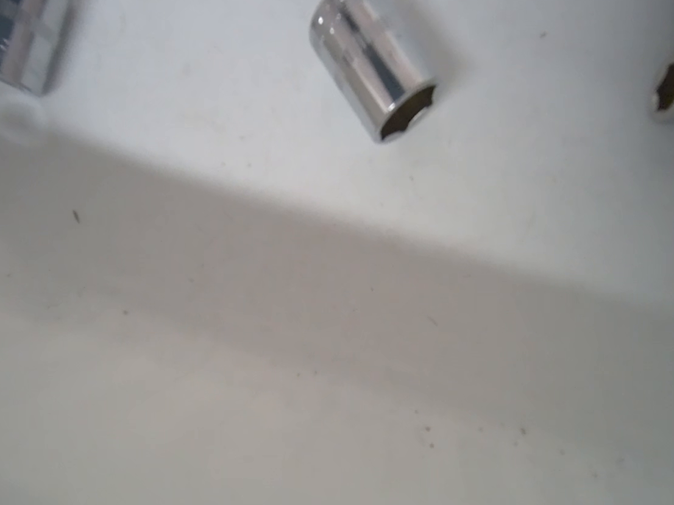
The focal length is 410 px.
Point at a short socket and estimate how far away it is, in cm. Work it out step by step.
Location: (362, 42)
Edge pixels: (334, 80), (409, 33)
Size in the image = √((409 - 334)² + (80 - 33)²) = 89 px
True size ≈ 1.8 cm
Depth = focal length × true size / size in the image = 410 × 1.8 / 89 = 8.3 cm
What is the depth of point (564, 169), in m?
0.09
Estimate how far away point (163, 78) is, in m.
0.10
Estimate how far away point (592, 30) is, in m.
0.09
